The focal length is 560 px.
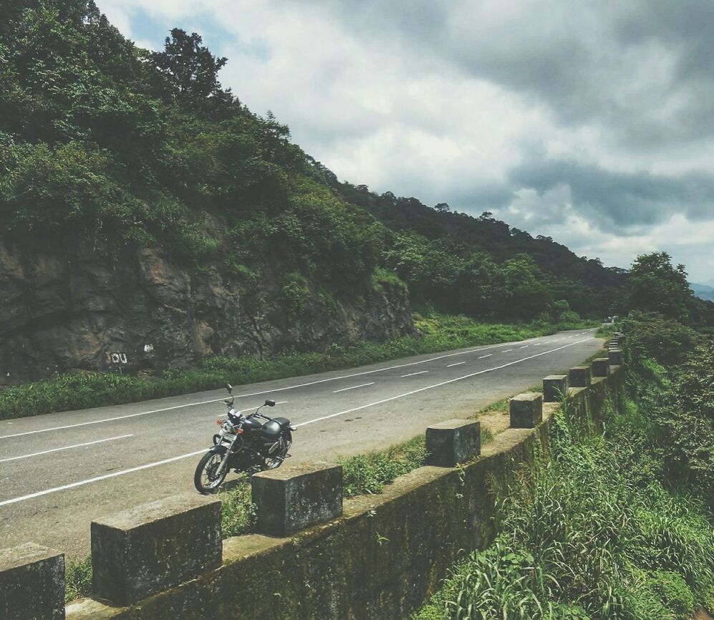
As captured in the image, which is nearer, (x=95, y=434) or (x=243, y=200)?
(x=95, y=434)

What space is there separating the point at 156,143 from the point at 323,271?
1011 cm

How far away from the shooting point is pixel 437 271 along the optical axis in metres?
51.5

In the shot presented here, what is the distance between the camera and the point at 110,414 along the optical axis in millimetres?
13047

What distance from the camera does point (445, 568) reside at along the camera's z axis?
5109 mm

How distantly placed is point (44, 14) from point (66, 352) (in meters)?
12.2

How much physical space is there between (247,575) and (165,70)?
36987 millimetres

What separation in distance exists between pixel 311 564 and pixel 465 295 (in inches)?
2009

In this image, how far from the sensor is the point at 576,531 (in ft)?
20.3

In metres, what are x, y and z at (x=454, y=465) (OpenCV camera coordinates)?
(0.93, 1.49, 5.37)

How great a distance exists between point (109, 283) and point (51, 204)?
2.77 metres

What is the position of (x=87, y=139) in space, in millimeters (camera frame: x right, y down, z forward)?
(-8918, -5618, 18516)

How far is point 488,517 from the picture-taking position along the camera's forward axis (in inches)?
235

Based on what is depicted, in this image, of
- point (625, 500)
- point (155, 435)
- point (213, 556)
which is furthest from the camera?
point (155, 435)

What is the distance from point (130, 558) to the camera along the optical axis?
2631mm

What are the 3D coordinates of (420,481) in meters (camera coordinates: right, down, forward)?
(0.56, 1.51, 4.94)

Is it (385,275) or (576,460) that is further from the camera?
(385,275)

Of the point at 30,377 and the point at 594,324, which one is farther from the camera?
the point at 594,324

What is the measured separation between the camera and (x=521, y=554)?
584cm

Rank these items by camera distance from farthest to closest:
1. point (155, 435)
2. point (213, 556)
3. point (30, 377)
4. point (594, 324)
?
point (594, 324) → point (30, 377) → point (155, 435) → point (213, 556)

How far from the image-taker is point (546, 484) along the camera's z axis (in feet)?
22.5

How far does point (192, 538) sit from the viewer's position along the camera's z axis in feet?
9.48

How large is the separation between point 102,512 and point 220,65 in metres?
34.3
